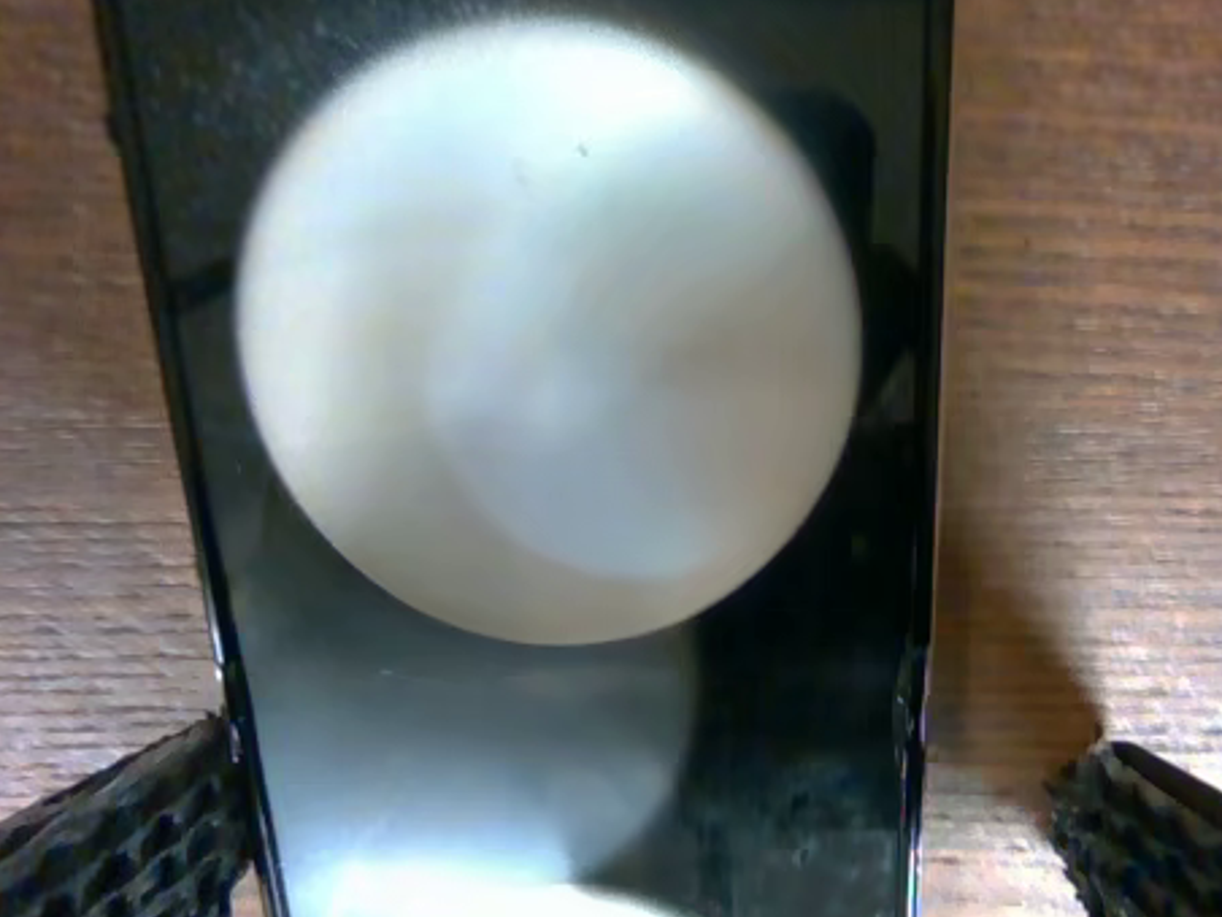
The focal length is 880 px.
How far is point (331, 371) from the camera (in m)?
0.083
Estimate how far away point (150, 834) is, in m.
0.077
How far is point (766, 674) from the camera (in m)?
0.091
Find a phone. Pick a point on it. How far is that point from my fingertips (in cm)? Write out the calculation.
Where the fingertips would meet: at (671, 784), depth ≈ 9.5 cm
Phone: at (669, 777), depth ≈ 9.3 cm
Forward = object depth − fingertip depth = 9.3 − 9.5 = -0.2 cm
Right of the fingertips ≈ 0.0 cm
Down from the fingertips ≈ -0.2 cm
Straight-line distance = √(forward² + right² + down²) = √((-0.2)² + 0.0² + (-0.2)²) = 0.3 cm
